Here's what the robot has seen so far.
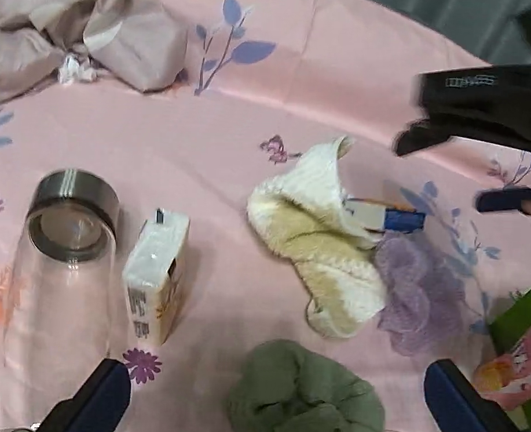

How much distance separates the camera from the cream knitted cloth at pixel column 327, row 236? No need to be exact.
Its depth is about 0.27 metres.

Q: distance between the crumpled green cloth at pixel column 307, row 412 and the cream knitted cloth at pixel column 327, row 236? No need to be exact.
roughly 0.14 metres

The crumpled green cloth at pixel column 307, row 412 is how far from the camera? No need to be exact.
It's 0.18 metres away.

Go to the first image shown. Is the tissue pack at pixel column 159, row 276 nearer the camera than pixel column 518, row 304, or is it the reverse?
The tissue pack at pixel column 159, row 276 is nearer the lens.

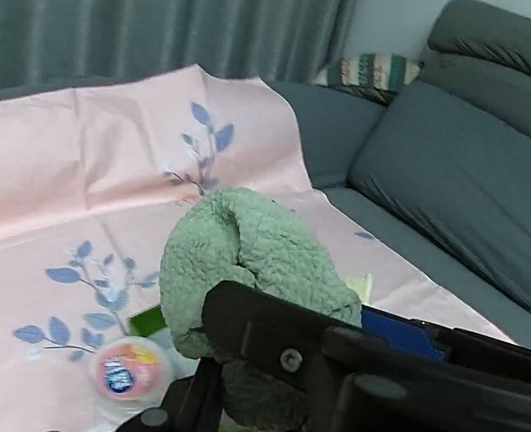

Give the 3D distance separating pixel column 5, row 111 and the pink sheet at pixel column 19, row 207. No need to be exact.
Roughly 0.17 metres in a straight line.

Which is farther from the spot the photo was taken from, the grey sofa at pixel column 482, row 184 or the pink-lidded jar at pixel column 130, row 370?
I think the grey sofa.

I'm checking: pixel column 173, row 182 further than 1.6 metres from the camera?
No.

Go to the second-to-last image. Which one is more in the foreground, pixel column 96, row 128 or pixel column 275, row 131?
Pixel column 96, row 128.

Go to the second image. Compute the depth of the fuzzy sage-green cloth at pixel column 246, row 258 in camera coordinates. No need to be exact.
Depth: 0.11 metres.

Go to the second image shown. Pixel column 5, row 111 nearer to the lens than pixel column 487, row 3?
Yes.

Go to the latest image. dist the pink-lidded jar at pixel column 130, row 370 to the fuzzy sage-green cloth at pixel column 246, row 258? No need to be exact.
They're about 0.15 metres apart.

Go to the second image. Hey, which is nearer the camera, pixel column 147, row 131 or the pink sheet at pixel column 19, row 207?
That's the pink sheet at pixel column 19, row 207.

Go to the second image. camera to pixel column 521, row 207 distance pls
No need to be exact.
Maybe 0.61 metres.

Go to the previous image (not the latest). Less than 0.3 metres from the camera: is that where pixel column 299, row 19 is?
No.

